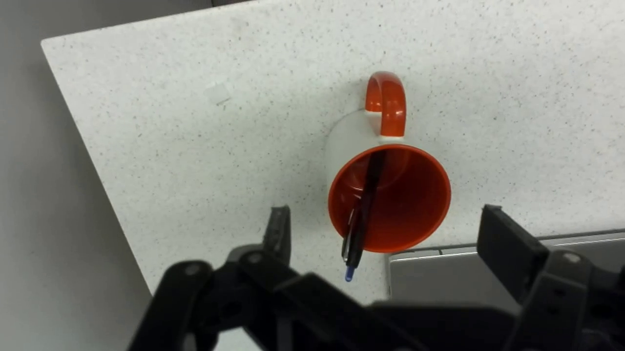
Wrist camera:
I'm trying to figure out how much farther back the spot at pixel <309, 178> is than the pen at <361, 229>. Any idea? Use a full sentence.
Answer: The additional distance from the camera to the spot at pixel <309, 178>, beyond the pen at <361, 229>, is 8.5 cm.
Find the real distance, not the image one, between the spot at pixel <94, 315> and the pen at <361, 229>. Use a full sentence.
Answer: The distance from the spot at pixel <94, 315> to the pen at <361, 229> is 34.7 cm.
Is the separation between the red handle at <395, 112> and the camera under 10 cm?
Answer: no
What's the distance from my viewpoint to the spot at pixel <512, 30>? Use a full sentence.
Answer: From the lens, the spot at pixel <512, 30> is about 29.0 cm away.
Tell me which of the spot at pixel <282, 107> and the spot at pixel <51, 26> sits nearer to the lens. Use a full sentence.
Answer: In the depth comparison of the spot at pixel <282, 107> and the spot at pixel <51, 26>, the closer one is the spot at pixel <282, 107>.
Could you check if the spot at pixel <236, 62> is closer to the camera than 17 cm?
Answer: no
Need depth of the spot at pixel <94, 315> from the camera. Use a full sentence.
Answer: The distance from the camera to the spot at pixel <94, 315> is 41.3 cm.
